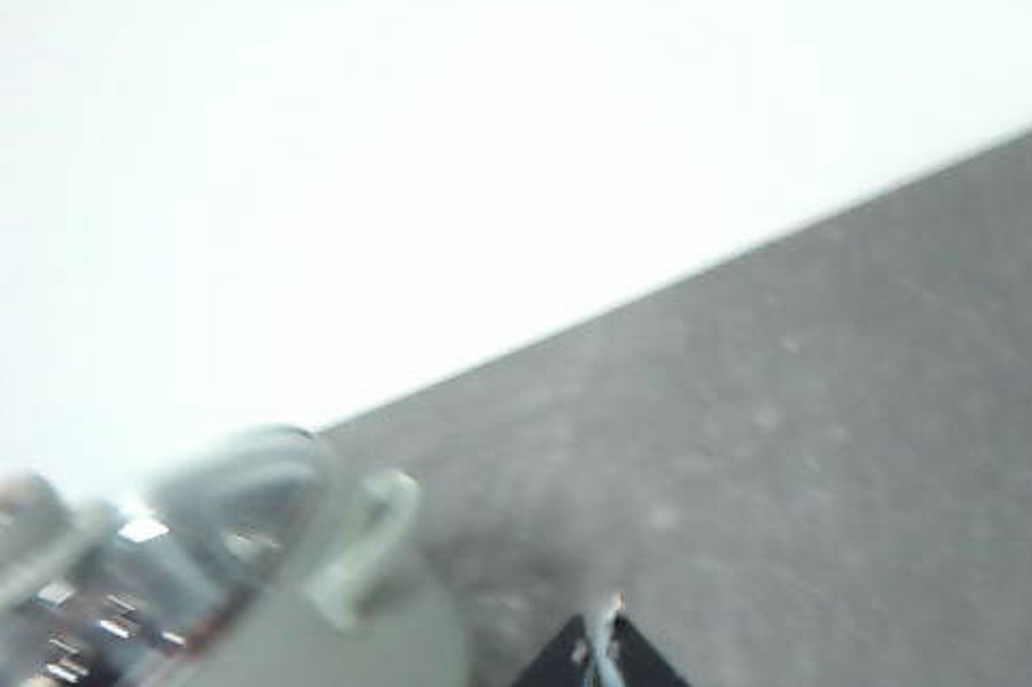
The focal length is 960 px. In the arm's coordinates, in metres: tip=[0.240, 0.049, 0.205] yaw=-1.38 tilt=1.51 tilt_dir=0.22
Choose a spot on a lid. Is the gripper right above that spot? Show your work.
Lid: pixel (112, 593)
Spot straight below the gripper: below the picture
Gap right in the picture ≈ -0.251 m
Gap up in the picture ≈ 0.241 m
Picture right, in the arm's axes = (cos(yaw), sin(yaw)) = (cos(-1.38), sin(-1.38)) = (0.190, -0.982)
Picture up, in the arm's axes = (-sin(yaw), cos(yaw)) = (0.982, 0.190)
Move = gap right × picture right + gap up × picture up = -0.251 × (0.190, -0.982) + 0.241 × (0.982, 0.190) = (0.189, 0.292) m
Goal = tip + move = (0.240, 0.049) + (0.189, 0.292) = (0.429, 0.341) m
Distance to move = √(0.189² + 0.292²) = 0.348 m
Lined up (within 0.02 m)? 0.348 ≥ 0.02, so no
